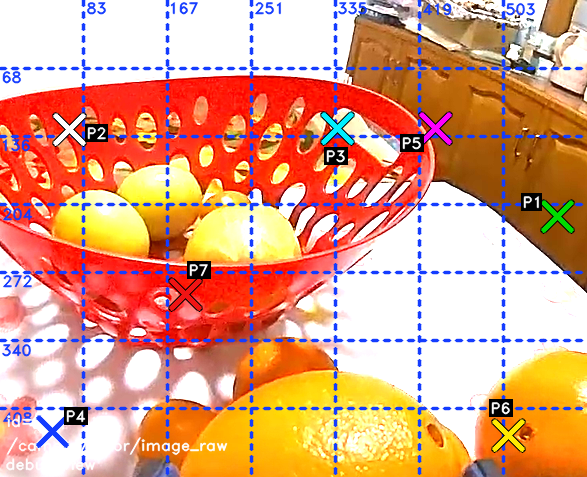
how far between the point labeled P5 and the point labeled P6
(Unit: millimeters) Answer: ~1792 mm
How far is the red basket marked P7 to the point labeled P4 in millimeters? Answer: ~93 mm
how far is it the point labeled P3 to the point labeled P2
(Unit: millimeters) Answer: ~174 mm
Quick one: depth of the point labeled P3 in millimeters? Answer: ~320 mm
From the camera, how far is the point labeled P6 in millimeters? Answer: ~150 mm
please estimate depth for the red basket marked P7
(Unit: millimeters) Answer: ~165 mm
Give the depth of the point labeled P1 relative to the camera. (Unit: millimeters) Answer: ~1352 mm
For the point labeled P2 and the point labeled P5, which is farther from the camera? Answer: the point labeled P5
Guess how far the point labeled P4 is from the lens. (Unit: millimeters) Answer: ~182 mm
